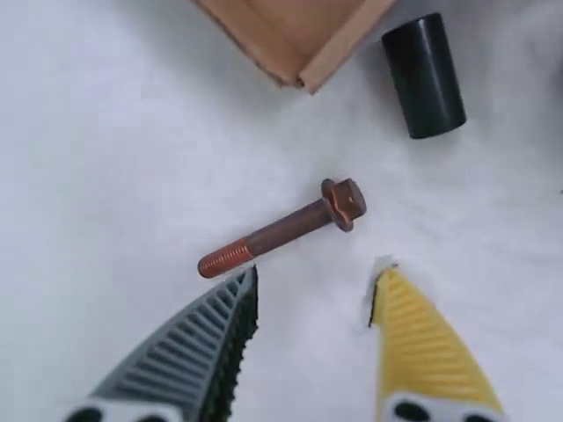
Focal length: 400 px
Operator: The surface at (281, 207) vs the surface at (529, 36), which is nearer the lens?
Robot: I'd say the surface at (529, 36).
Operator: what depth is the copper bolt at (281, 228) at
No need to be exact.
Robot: That's 159 mm.
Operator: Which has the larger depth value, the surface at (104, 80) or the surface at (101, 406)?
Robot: The surface at (104, 80) is the more distant one.
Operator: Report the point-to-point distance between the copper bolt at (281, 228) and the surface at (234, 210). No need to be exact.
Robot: 25 mm
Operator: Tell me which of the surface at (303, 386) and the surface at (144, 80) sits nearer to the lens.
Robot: The surface at (144, 80) is the nearer one.
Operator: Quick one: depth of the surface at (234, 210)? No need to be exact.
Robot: I'd estimate 171 mm.
